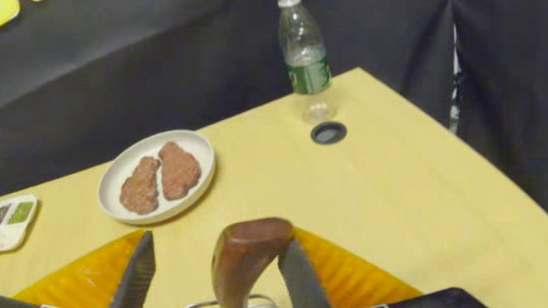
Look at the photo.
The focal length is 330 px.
Give me the range from the camera to the surface at column 312, row 146. Answer in a sentence.
The surface at column 312, row 146 has a depth from the camera of 45.3 cm.

Could you tell me how far apart the surface at column 68, row 36 and the surface at column 312, row 146 really are? Answer in a sentence.
Taking depth into account, the surface at column 68, row 36 and the surface at column 312, row 146 are 50.2 cm apart.

distance from the surface at column 257, row 196 to the surface at column 349, row 86? Answer in a sentence.
Going straight from the surface at column 257, row 196 to the surface at column 349, row 86 covers 27.9 cm.

At what distance from the camera does the surface at column 47, row 69 appear? Answer in a sentence.
From the lens, the surface at column 47, row 69 is about 50.8 cm away.

i need the depth for the surface at column 68, row 36
Answer in a sentence.
The camera is separated from the surface at column 68, row 36 by 49.1 cm.

Find the depth of the surface at column 400, row 200. Answer in a sentence.
Seen from the camera, the surface at column 400, row 200 lies at a depth of 33.9 cm.

